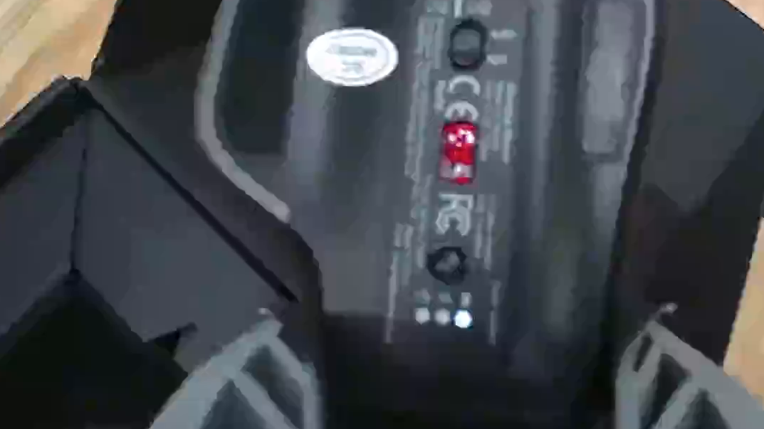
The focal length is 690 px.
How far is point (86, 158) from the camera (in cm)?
23.6
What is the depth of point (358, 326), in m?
0.105
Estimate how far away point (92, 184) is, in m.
0.233
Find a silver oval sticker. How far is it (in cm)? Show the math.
Pixel: (349, 57)
Edge pixels: (306, 60), (397, 54)
Size in the image = √((397 − 306)² + (60 − 54)²) = 91 px
Real size ≈ 1.5 cm
Distance from the camera = focal length × real size / size in the image = 690 × 1.5 / 91 = 11.4 cm
